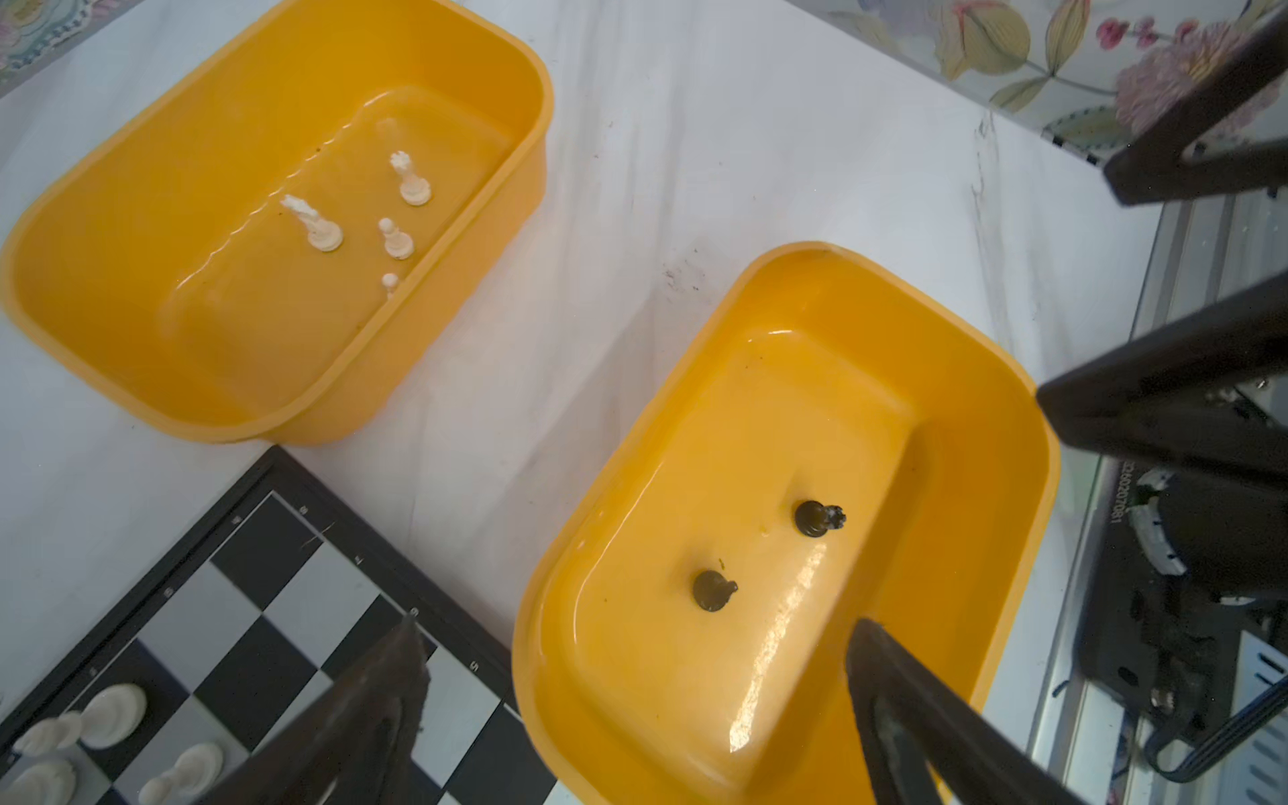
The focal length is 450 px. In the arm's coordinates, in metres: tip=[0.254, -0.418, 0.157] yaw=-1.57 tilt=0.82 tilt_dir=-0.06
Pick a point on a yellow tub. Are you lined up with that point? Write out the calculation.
Yellow tub: pixel (838, 395)
Spot straight below the gripper: (614, 602)
Offset right in the image ~ 0.132 m
Offset up in the image ~ 0.104 m
Image right, in the arm's axes = (cos(yaw), sin(yaw)) = (cos(-1.57), sin(-1.57)) = (0.001, -1.000)
Image up, in the arm's axes = (-sin(yaw), cos(yaw)) = (1.000, 0.001)
Move = offset right * image right + offset up * image up = 0.132 * (0.001, -1.000) + 0.104 * (1.000, 0.001) = (0.104, -0.132) m
Goal = tip + move = (0.254, -0.418) + (0.104, -0.132) = (0.358, -0.550) m
Distance to move = sqrt(0.104**2 + (-0.132)**2) = 0.168 m
Lined up (within 0.02 m)? 0.168 >= 0.02, so no
